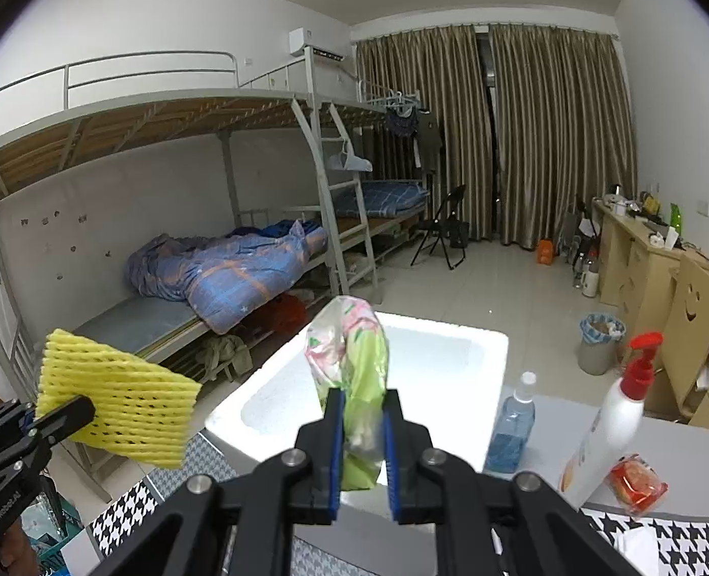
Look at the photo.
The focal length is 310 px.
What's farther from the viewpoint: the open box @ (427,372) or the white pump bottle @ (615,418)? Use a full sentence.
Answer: In terms of distance to the camera, between the open box @ (427,372) and the white pump bottle @ (615,418) the larger belongs to the open box.
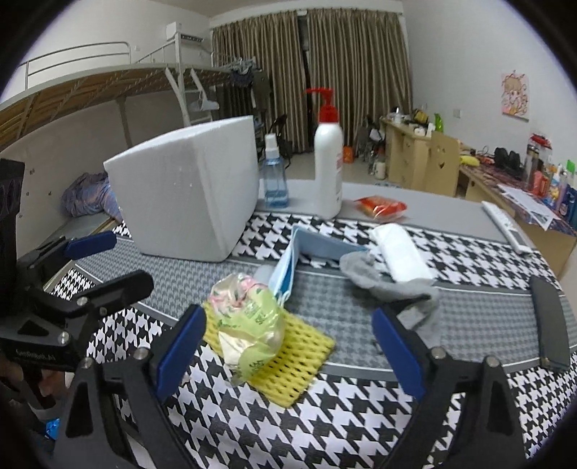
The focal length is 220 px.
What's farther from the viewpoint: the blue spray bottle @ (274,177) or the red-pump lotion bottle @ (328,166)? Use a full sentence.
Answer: In terms of distance to the camera, between the blue spray bottle @ (274,177) and the red-pump lotion bottle @ (328,166) the larger belongs to the blue spray bottle.
